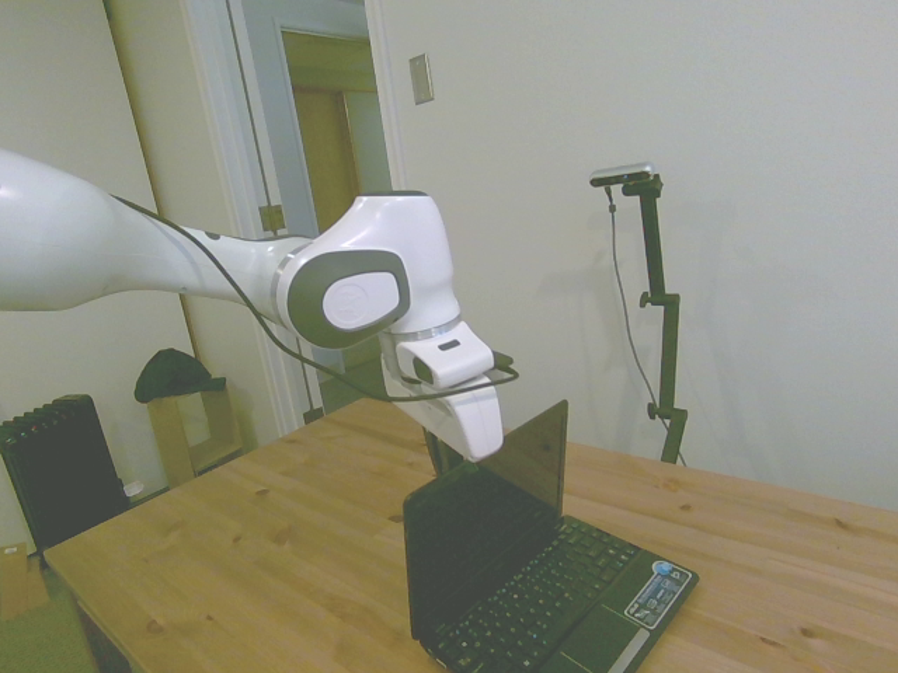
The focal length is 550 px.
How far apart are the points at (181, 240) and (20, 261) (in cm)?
15.9
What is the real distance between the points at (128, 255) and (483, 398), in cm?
31.9
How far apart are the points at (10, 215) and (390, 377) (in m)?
0.389
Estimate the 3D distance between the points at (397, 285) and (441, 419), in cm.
15.0
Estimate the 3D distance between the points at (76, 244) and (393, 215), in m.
0.238
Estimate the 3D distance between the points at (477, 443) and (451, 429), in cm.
3.9
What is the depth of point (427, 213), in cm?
50.5
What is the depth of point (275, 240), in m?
0.567
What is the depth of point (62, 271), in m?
0.365
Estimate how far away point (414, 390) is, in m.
0.600
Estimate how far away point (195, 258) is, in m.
0.506
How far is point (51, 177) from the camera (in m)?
0.362
